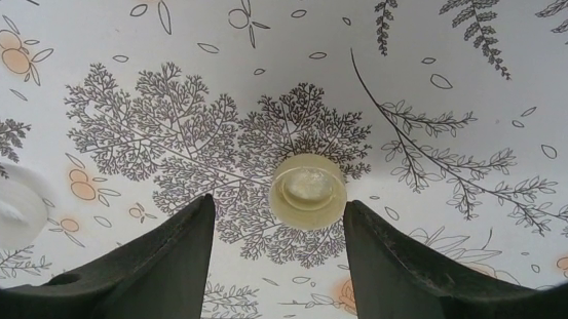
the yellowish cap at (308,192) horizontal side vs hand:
Right.
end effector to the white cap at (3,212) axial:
1.1 centimeters.
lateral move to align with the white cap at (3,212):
12.0 centimeters left.
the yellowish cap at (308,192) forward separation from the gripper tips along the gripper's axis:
1.1 centimeters.
